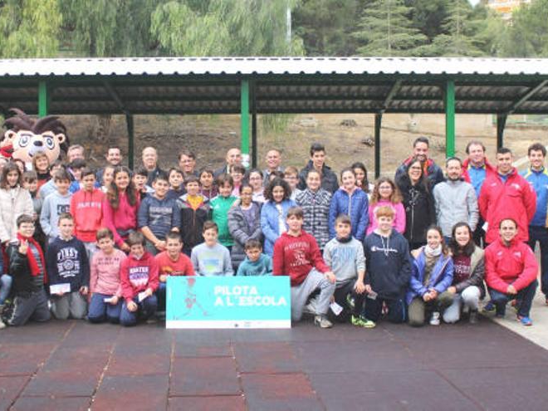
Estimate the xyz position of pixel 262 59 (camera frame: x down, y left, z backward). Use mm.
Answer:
(-2121, 164, -10042)

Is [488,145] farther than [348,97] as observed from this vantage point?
Yes

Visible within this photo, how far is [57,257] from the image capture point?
6.80 metres

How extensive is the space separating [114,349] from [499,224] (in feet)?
13.4

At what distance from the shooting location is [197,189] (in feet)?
24.1

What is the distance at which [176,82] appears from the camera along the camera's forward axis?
10560 mm

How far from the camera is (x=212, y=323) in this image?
6.60 meters

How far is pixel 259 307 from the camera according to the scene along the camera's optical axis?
21.9 feet

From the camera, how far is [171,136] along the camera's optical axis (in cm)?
2433

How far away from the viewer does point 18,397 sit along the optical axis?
462 centimetres

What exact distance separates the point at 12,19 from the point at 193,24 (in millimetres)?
4822

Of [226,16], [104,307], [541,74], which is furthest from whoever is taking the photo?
[226,16]

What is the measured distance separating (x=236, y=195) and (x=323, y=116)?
2314 centimetres

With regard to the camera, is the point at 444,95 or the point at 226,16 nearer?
the point at 444,95

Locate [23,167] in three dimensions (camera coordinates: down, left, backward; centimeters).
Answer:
(-47, 311, -845)

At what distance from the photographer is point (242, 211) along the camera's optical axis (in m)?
7.31

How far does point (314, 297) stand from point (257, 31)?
14045 mm

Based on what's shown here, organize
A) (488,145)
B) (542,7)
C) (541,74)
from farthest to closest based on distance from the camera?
(542,7) > (488,145) > (541,74)

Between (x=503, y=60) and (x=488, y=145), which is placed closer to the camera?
(x=503, y=60)

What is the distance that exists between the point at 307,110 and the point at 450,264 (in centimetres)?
757

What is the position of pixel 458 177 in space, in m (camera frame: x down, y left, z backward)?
(-0.30, -1.97, -7.48)

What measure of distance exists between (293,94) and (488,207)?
6007 millimetres

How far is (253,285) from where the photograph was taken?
664 cm
